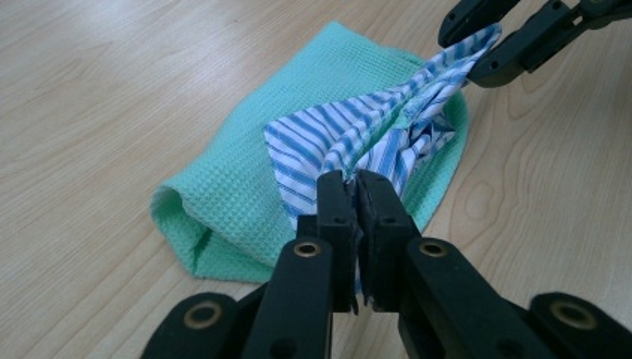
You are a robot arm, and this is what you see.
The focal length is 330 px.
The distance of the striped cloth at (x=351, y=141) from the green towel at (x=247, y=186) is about 5.6 centimetres.
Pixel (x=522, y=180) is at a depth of 17.2 centimetres.
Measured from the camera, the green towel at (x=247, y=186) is 15.0 centimetres away.
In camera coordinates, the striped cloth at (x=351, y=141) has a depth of 16.2 centimetres.
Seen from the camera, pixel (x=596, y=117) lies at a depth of 19.4 centimetres.
